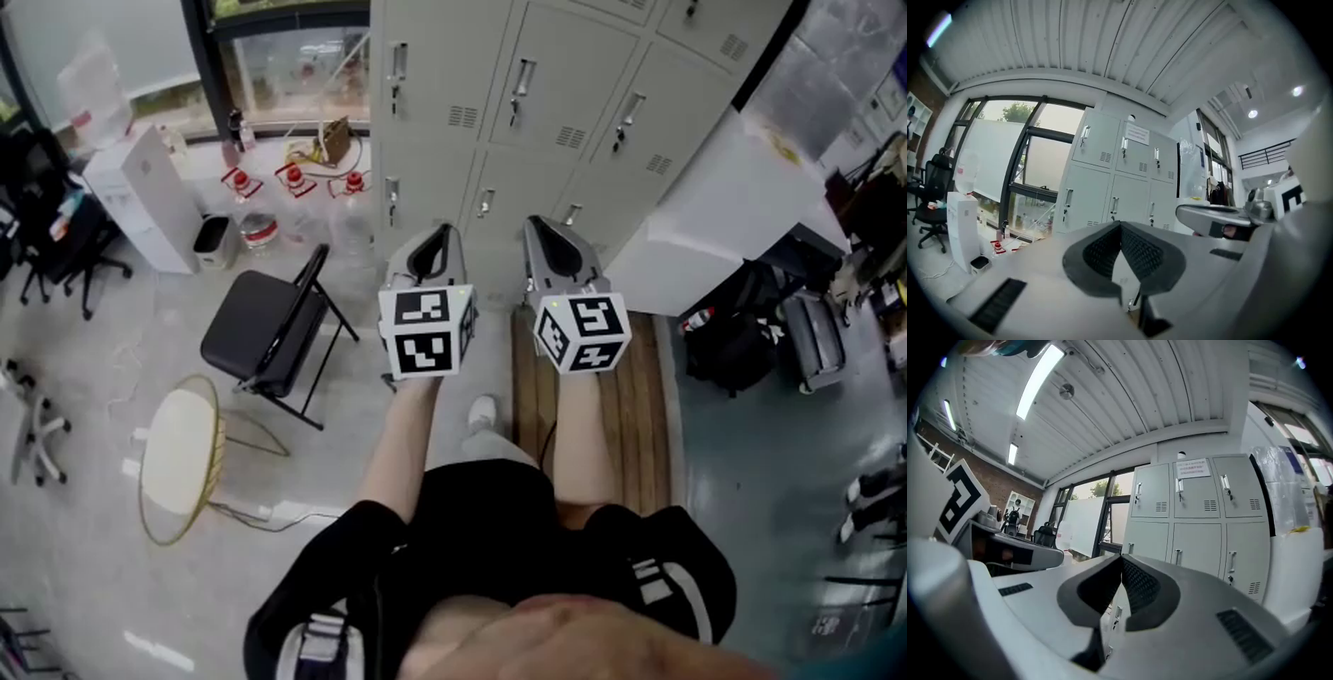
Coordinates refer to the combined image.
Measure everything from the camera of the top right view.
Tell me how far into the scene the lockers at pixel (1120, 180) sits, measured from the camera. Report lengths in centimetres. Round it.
68 cm
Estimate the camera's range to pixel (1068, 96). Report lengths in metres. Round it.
1.36 m
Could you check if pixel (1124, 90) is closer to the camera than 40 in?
nope
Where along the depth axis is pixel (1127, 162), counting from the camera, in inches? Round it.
28 in
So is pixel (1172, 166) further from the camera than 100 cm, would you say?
nope
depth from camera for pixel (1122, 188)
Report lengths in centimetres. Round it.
68 cm
